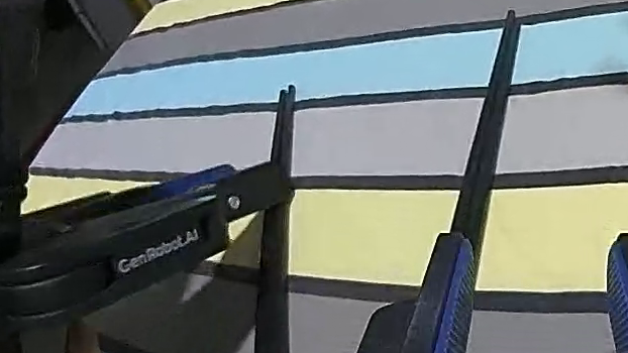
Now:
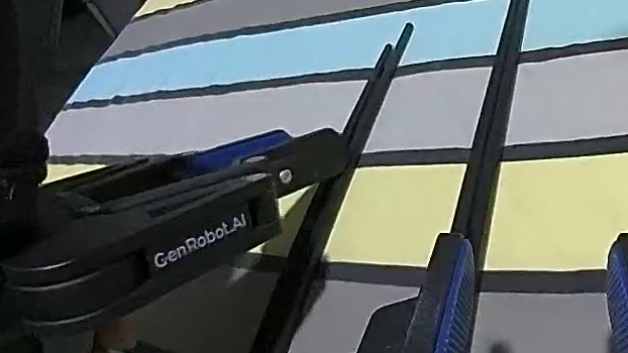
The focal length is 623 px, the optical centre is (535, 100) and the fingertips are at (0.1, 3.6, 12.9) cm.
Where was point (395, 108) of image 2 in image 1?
[389, 134]
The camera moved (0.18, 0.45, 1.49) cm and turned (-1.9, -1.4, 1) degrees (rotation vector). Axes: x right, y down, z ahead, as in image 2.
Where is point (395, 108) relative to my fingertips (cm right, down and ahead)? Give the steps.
Same point in image 1: (389, 134)
Lens distortion: too large to triangulate
Depth ≈ 26.1 cm
Right of the camera = (x - centre x) · depth / focal length = (395 - 535) · 26.1 / 623 = -5.9 cm
Down from the camera = (y - centre y) · depth / focal length = (108 - 100) · 26.1 / 623 = 0.3 cm
Offset = (right, down, depth) - fingertips = (-5.9, 0.3, 26.1) - (0.1, 3.6, 12.9) = (-6.0, -3.3, 13.2) cm
Is that point where the fingertips would close? no
